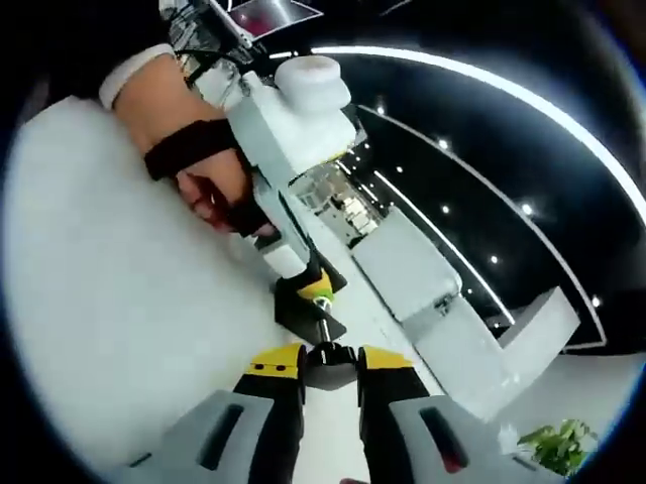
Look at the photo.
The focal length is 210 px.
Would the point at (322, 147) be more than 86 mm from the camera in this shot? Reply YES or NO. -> YES
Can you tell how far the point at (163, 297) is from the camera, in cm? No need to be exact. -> Roughly 8 cm from the viewpoint.
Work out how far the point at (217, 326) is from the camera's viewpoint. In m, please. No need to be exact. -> 0.10 m from the camera.
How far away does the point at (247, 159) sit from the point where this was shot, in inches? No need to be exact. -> Roughly 5 in from the viewpoint.
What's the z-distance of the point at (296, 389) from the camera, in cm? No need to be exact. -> About 6 cm.
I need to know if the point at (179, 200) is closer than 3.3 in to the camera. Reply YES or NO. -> NO
